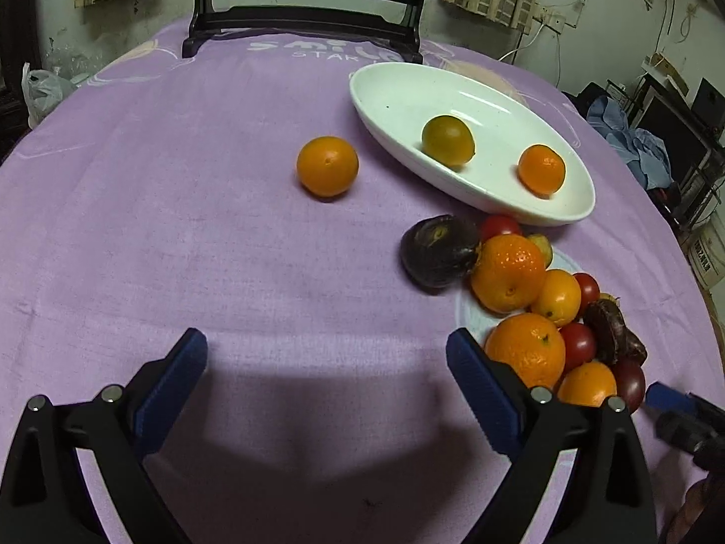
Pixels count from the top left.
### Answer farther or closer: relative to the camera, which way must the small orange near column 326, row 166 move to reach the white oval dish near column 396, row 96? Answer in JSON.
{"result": "farther"}

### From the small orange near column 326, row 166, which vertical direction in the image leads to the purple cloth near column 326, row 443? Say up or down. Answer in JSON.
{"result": "down"}

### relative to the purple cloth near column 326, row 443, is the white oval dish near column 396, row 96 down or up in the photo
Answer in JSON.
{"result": "up"}

